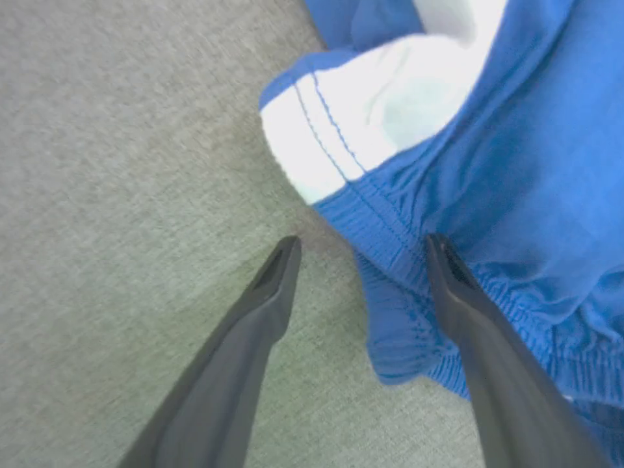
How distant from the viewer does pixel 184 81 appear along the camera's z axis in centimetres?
10.0

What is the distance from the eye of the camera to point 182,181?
0.10 meters

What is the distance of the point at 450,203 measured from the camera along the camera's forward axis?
99mm

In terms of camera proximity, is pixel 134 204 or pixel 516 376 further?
pixel 134 204

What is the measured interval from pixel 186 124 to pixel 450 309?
0.09m

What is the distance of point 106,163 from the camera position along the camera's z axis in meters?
0.10

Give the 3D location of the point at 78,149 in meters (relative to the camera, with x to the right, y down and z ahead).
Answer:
(-0.071, -0.026, 0.103)

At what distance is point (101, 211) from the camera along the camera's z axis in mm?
105

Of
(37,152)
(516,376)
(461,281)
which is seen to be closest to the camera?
(516,376)

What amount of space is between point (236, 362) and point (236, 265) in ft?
0.14

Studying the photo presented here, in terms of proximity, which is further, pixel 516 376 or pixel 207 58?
pixel 207 58

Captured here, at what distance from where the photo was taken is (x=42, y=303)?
10.9cm

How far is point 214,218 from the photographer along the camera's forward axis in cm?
10.5

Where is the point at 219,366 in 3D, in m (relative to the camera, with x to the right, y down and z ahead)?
(-0.019, 0.027, 0.069)

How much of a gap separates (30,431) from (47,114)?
0.351ft

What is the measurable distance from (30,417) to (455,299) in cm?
14.5

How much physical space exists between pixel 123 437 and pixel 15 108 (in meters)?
0.11

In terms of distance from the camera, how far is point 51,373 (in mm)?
113

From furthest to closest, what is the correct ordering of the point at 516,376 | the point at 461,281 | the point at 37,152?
1. the point at 37,152
2. the point at 461,281
3. the point at 516,376

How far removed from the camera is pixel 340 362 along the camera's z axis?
11.4 centimetres

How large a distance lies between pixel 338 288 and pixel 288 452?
6.6 cm

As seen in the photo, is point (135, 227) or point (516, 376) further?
point (135, 227)

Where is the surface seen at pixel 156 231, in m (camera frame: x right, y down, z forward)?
(-0.049, -0.001, 0.106)
